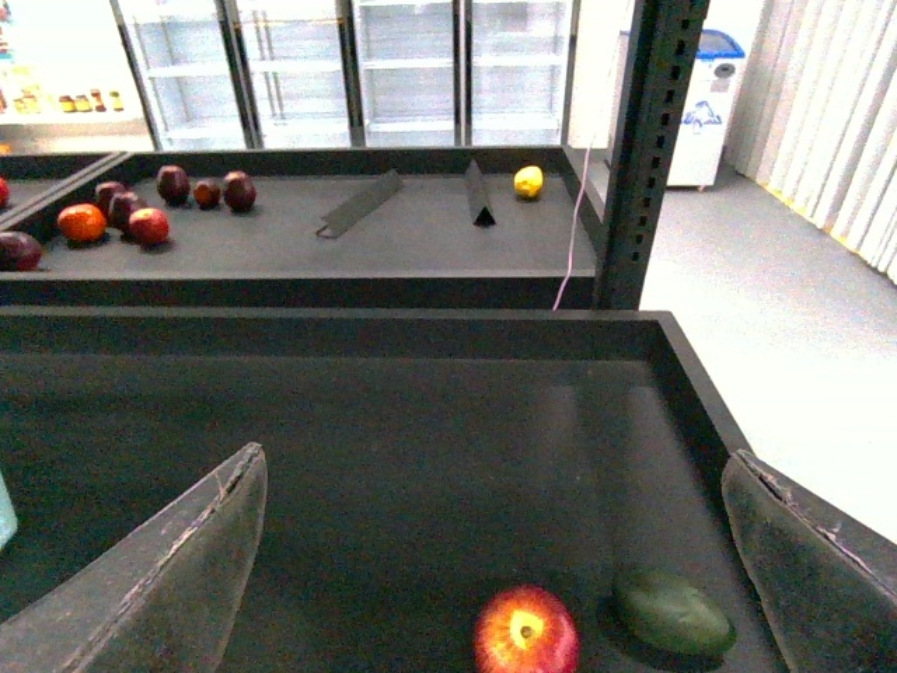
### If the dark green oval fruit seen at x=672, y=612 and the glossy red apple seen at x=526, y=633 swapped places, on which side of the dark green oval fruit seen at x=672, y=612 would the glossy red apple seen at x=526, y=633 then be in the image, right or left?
right

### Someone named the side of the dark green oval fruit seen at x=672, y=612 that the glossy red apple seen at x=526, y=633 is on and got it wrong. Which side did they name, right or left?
right

